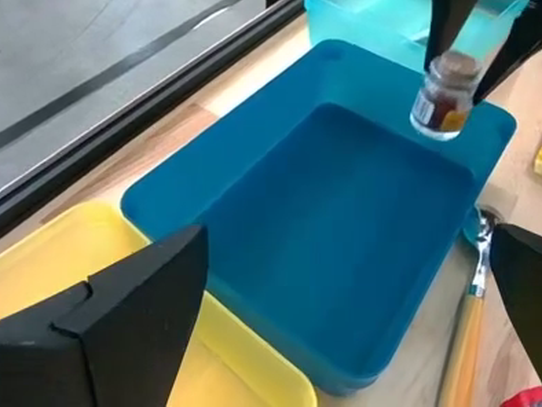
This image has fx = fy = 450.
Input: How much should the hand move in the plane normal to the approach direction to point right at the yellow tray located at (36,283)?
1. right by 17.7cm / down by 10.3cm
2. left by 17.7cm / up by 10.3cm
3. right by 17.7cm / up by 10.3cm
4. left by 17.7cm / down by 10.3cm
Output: 4.
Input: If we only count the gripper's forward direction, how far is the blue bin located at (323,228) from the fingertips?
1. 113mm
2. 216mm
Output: 2.
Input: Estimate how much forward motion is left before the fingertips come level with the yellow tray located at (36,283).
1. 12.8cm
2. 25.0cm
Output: 1.
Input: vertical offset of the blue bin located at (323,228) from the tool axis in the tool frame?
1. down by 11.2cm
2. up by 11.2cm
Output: 1.
